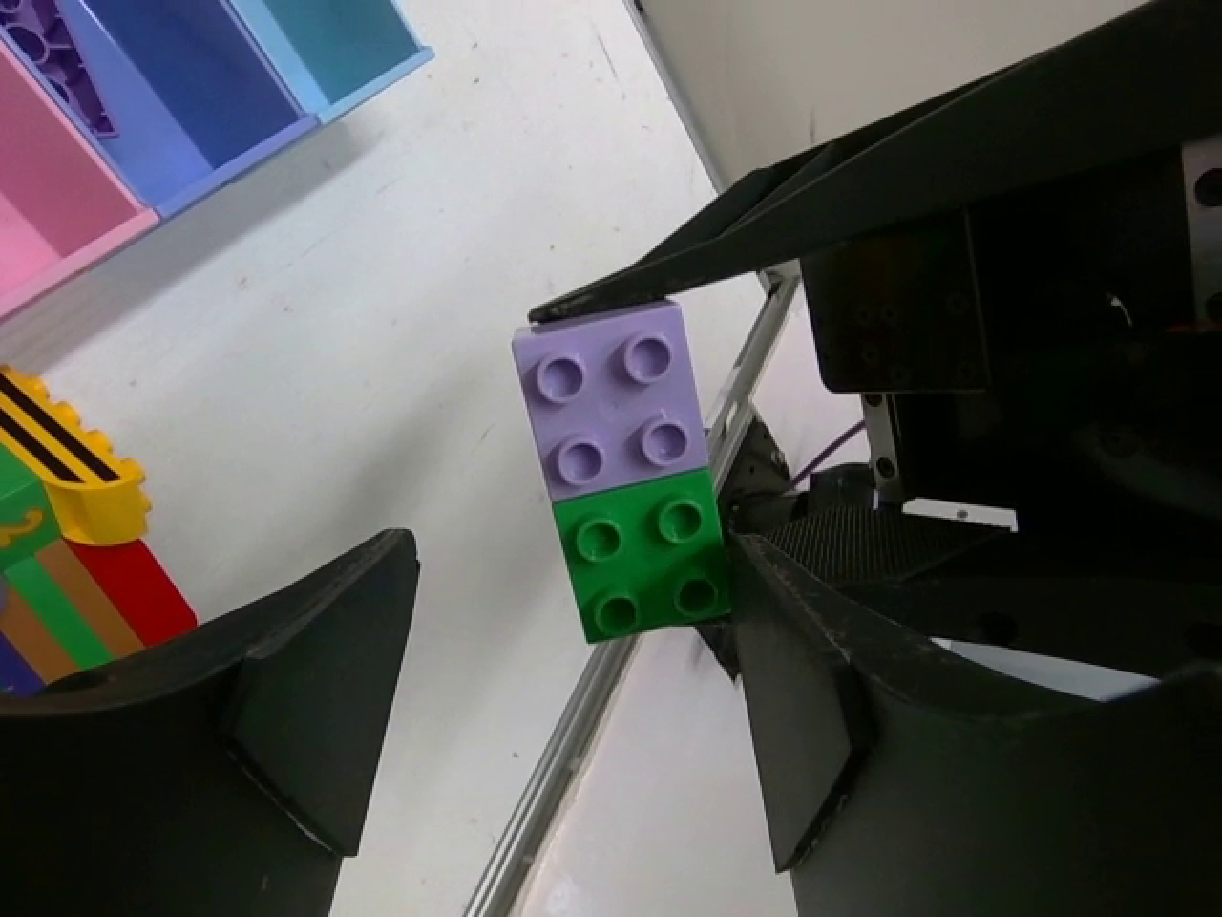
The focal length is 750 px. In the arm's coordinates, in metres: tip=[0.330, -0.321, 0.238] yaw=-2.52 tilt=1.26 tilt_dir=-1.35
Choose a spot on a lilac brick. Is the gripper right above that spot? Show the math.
Lilac brick: pixel (608, 383)
Spot straight below the gripper: (569, 550)
Offset right in the picture ≈ -0.008 m, after correcting for the viewing angle (in raw pixels, the point is right of the landing spot)
Offset up in the picture ≈ 0.029 m
Picture right, in the arm's axes = (cos(yaw), sin(yaw)) = (cos(-2.52), sin(-2.52)) = (-0.813, -0.582)
Picture up, in the arm's axes = (-sin(yaw), cos(yaw)) = (0.582, -0.813)
Move = offset right · picture right + offset up · picture up = -0.008 · (-0.813, -0.582) + 0.029 · (0.582, -0.813) = (0.023, -0.019) m
Goal = tip + move = (0.330, -0.321) + (0.023, -0.019) = (0.353, -0.340) m
Distance to move = √(0.023² + (-0.019)²) = 0.030 m
Lined up (within 0.02 m)? 0.030 ≥ 0.02, so no
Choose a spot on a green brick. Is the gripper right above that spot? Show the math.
Green brick: pixel (642, 543)
Spot straight below the gripper: (569, 550)
Offset right in the picture ≈ 0.008 m
Offset up in the picture ≈ 0.001 m
Picture right, in the arm's axes = (cos(yaw), sin(yaw)) = (cos(-2.52), sin(-2.52)) = (-0.813, -0.582)
Picture up, in the arm's axes = (-sin(yaw), cos(yaw)) = (0.582, -0.813)
Move = offset right · picture right + offset up · picture up = 0.008 · (-0.813, -0.582) + 0.001 · (0.582, -0.813) = (-0.006, -0.005) m
Goal = tip + move = (0.330, -0.321) + (-0.006, -0.005) = (0.324, -0.326) m
Distance to move = √((-0.006)² + (-0.005)²) = 0.008 m
Lined up (within 0.02 m)? 0.008 < 0.02, so yes
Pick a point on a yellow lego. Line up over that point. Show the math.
Yellow lego: pixel (100, 505)
Spot straight below the gripper: (569, 550)
Offset right in the picture ≈ -0.035 m
Offset up in the picture ≈ 0.019 m
Picture right, in the arm's axes = (cos(yaw), sin(yaw)) = (cos(-2.52), sin(-2.52)) = (-0.813, -0.582)
Picture up, in the arm's axes = (-sin(yaw), cos(yaw)) = (0.582, -0.813)
Move = offset right · picture right + offset up · picture up = -0.035 · (-0.813, -0.582) + 0.019 · (0.582, -0.813) = (0.040, 0.005) m
Goal = tip + move = (0.330, -0.321) + (0.040, 0.005) = (0.370, -0.316) m
Distance to move = √(0.040² + 0.005²) = 0.040 m
Lined up before the move (within 0.02 m)? 0.040 ≥ 0.02, so no
